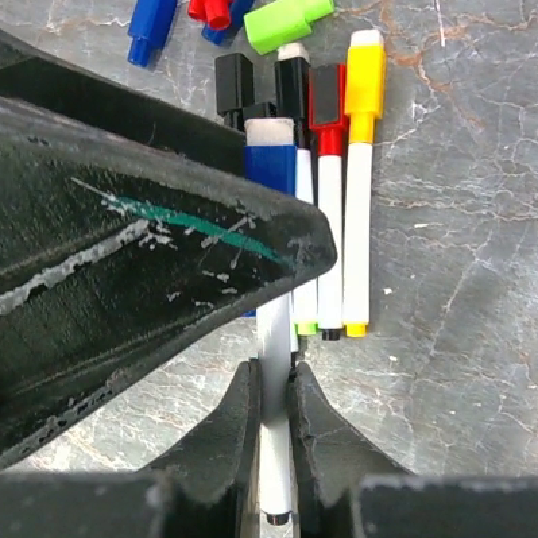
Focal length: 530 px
Jaw opening for the yellow cap at [366, 61]?
=> 0.5 inches
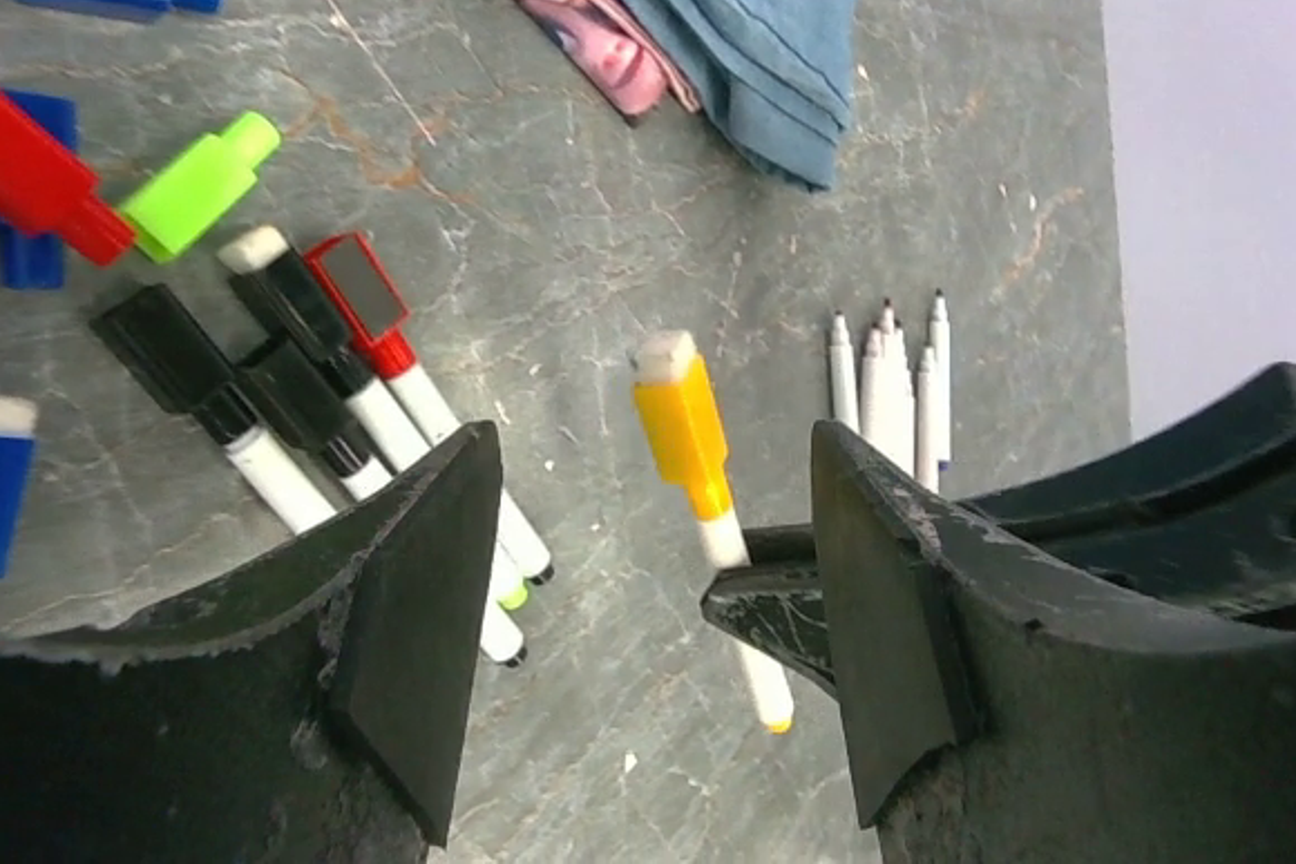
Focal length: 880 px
Jaw opening for the red pen cap at [347, 266]?
=> 0.5 inches
